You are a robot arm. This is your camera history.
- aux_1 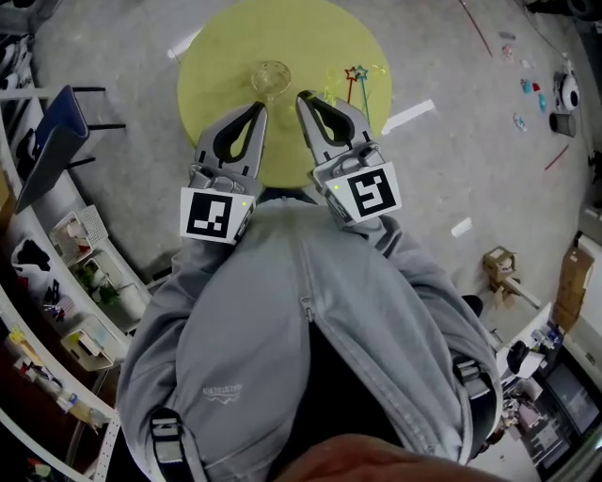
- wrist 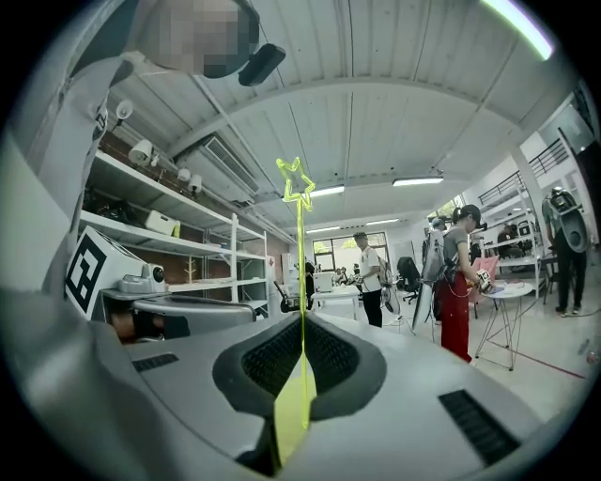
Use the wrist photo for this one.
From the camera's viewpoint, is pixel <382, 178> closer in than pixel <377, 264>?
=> nope
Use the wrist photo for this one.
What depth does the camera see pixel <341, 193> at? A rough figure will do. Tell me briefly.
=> Pixel <341, 193> lies at roughly 11 feet from the camera.
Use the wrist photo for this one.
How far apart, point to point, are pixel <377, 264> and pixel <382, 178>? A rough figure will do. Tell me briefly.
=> The distance of pixel <377, 264> from pixel <382, 178> is about 7 feet.
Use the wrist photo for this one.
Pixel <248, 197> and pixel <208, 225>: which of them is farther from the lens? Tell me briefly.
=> As for pixel <248, 197> and pixel <208, 225>, the farther away is pixel <248, 197>.
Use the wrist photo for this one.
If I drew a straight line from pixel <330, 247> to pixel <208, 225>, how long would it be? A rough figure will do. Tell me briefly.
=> Between pixel <330, 247> and pixel <208, 225>, the distance is 13 feet.
